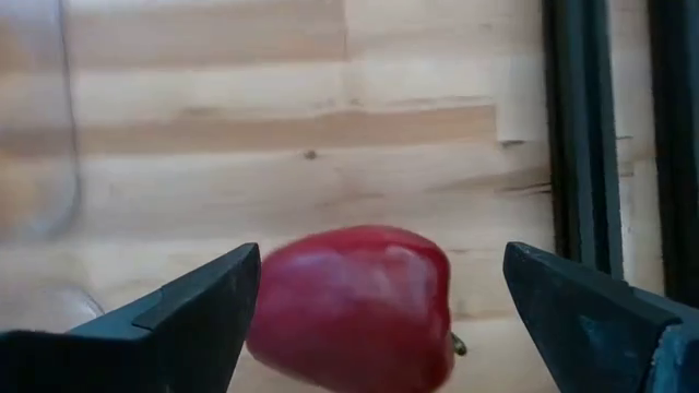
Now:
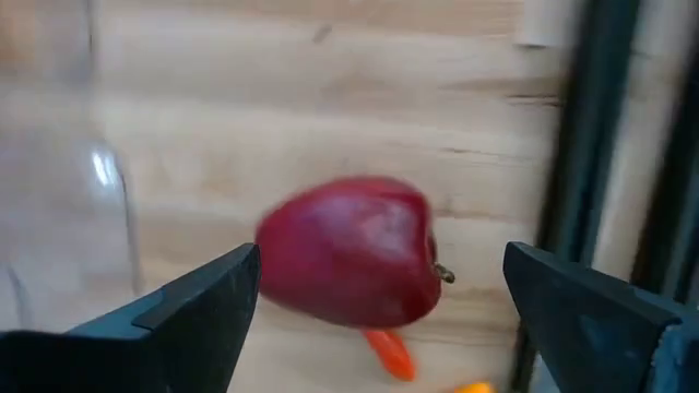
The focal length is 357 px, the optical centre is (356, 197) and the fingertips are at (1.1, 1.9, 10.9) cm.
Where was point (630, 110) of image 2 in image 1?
[620, 188]
